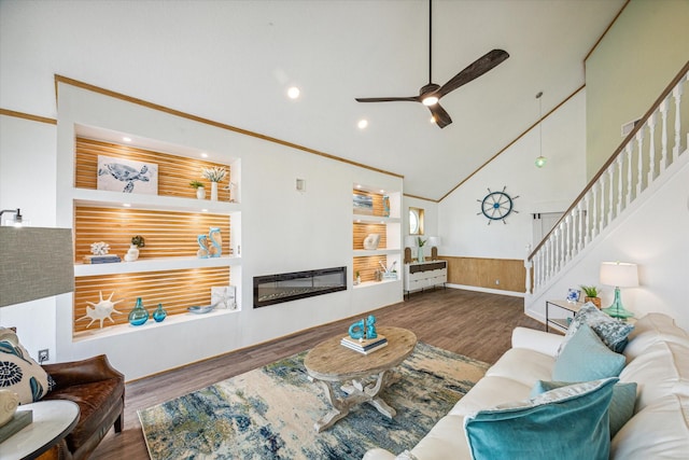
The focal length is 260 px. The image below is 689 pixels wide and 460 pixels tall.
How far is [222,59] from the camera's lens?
257 cm

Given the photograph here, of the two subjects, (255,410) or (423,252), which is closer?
(255,410)

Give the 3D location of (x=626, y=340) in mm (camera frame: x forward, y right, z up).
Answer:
(1599, 1715, -675)

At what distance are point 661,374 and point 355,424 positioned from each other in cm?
179

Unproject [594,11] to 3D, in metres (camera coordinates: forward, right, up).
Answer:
(3.86, 3.68, 3.21)

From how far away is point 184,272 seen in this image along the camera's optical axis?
10.8 feet

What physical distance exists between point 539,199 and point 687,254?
12.3 ft

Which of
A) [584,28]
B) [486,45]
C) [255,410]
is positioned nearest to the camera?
[255,410]

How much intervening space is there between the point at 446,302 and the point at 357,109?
4.44 m

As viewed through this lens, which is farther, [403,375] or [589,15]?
[589,15]

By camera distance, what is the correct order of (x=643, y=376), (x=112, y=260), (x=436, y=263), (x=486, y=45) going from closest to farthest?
(x=643, y=376) → (x=112, y=260) → (x=486, y=45) → (x=436, y=263)

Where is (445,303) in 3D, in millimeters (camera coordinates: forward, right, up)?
(5746, 2204, -1603)

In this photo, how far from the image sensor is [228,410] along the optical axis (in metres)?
2.20

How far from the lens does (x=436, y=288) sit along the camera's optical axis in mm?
7352

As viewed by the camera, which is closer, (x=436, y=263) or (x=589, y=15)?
(x=589, y=15)

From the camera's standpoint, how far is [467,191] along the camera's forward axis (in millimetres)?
7254

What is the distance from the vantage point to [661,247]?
2879 millimetres

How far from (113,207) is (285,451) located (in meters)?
2.95

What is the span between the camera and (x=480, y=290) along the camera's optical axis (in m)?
6.94

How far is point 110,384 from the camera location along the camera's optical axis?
1823 millimetres

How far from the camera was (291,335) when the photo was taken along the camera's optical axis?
152 inches

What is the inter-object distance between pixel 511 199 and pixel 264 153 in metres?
5.98

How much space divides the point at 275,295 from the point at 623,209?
184 inches
